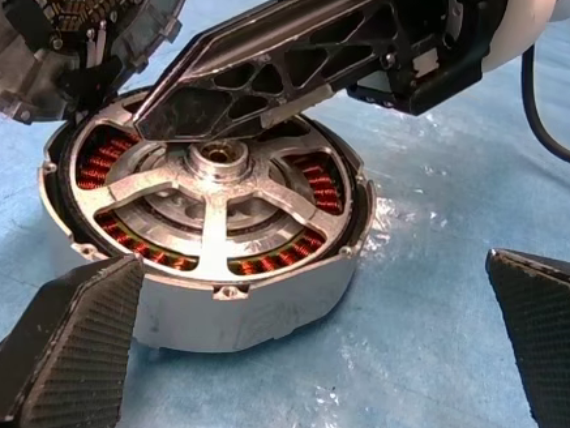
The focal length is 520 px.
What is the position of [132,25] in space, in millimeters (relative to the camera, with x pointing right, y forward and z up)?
(-42, 142, 52)

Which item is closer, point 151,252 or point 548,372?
point 548,372

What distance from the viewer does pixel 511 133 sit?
0.28 meters

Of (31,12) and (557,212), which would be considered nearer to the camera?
(31,12)

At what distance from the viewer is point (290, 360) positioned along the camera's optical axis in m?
0.14

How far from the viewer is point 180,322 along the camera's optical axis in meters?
0.12

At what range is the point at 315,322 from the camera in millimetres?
149

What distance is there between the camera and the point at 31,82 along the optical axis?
123 millimetres

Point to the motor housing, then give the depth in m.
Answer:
(247, 298), 0.114 m

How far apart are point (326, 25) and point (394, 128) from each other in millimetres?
131

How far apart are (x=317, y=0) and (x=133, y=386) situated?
0.11 meters

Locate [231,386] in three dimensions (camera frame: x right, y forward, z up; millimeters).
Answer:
(-13, 128, -44)

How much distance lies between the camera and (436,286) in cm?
17.0

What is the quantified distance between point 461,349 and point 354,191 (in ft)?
0.19

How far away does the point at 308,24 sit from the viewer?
0.13m

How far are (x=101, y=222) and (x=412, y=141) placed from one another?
0.554 ft

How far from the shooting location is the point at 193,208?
13.0 centimetres

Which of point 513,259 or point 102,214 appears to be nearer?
point 513,259
